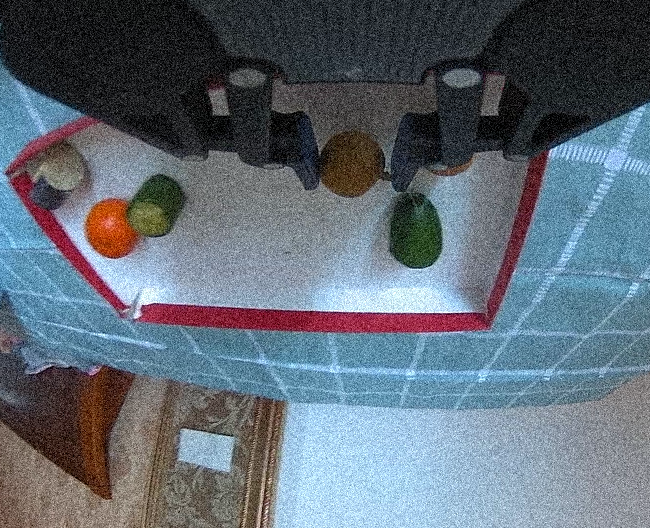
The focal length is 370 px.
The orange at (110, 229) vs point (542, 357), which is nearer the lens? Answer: The orange at (110, 229), I think.
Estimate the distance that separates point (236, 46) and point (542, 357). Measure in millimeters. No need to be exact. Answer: It comes to 414 mm.
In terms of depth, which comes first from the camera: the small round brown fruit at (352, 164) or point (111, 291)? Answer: The small round brown fruit at (352, 164) is closer to the camera.
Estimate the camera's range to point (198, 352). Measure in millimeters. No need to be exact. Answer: It's about 445 mm away.
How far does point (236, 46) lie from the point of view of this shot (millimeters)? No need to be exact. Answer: It's about 53 mm away.
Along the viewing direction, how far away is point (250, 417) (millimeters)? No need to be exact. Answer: Approximately 780 mm.
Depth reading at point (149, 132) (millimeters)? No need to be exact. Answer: The camera is 81 mm from point (149, 132).
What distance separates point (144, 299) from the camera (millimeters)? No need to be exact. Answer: It's 314 mm away.
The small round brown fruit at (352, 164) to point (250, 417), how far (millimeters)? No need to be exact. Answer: Just about 775 mm.
